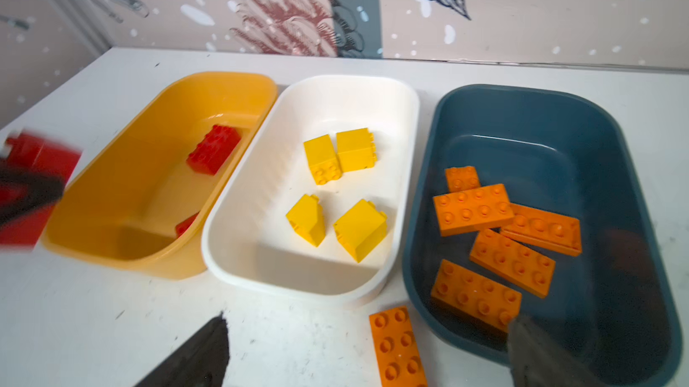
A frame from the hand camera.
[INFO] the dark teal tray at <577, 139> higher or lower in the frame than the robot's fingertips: Higher.
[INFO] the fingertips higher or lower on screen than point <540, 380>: Higher.
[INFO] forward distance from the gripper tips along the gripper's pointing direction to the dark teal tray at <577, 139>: 21.7 cm.
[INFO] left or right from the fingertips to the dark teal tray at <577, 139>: Right.
